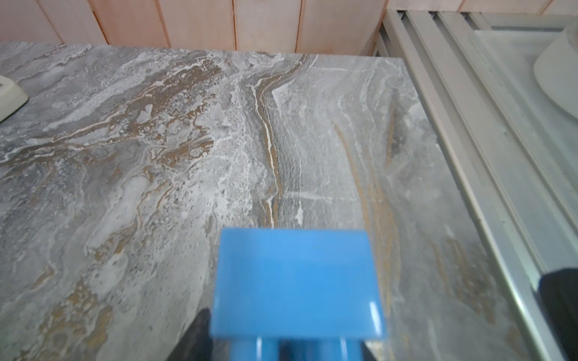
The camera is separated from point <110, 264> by 106 millimeters.
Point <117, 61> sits 177 millimeters from the camera.
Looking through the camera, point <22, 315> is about 92 millimeters away.
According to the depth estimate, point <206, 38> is 255 millimeters from the camera.
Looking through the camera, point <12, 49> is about 175 millimeters away.
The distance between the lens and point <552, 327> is 111 millimeters.
